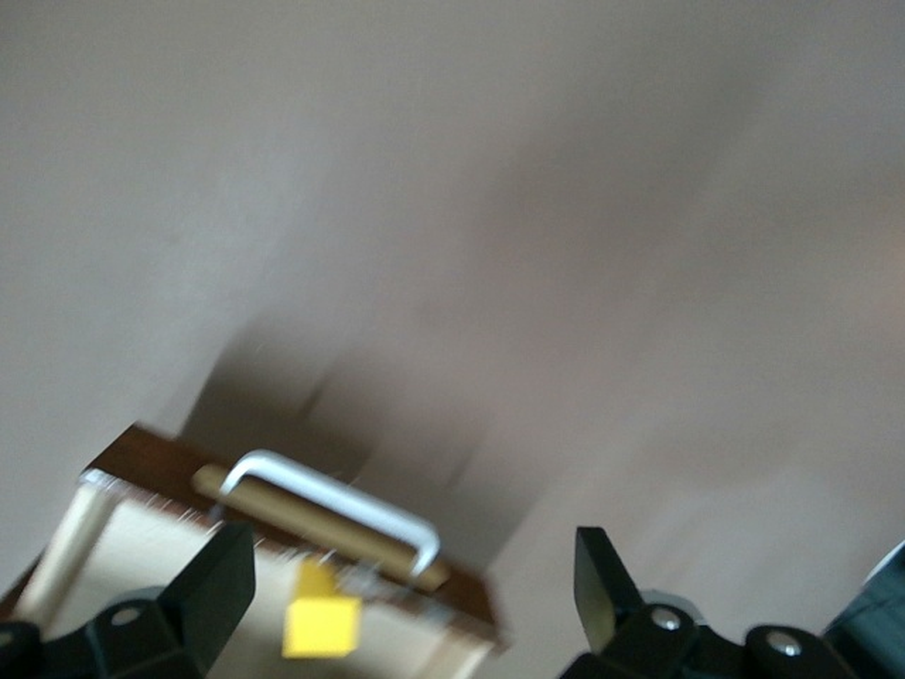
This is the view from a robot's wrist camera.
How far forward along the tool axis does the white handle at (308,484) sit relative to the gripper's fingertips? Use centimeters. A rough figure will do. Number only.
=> 24
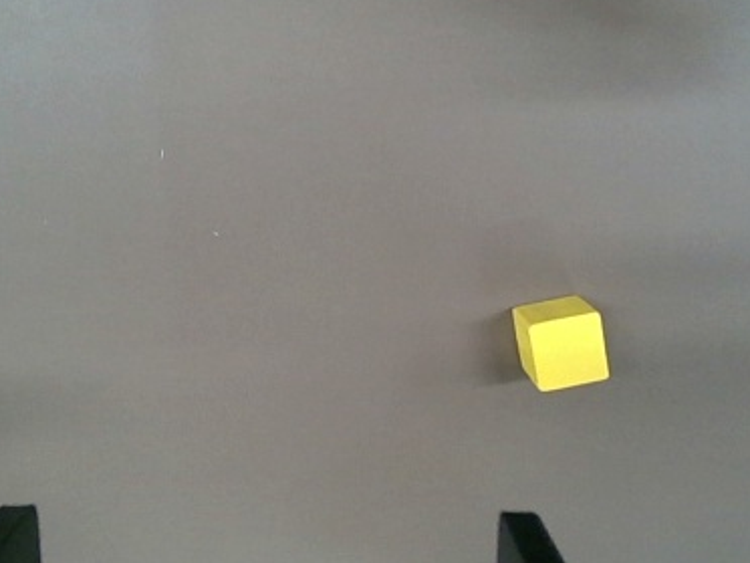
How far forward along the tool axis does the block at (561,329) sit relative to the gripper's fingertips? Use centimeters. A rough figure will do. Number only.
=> 36
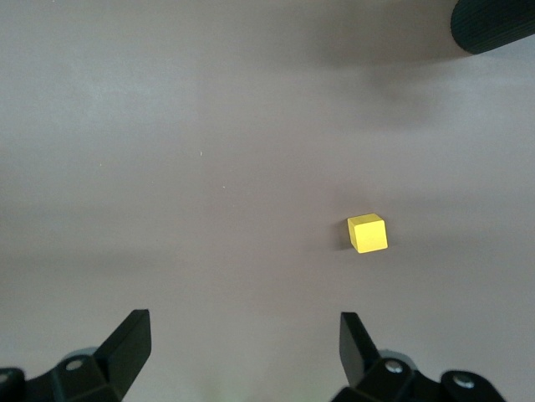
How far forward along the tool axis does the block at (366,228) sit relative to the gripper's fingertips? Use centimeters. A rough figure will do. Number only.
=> 36
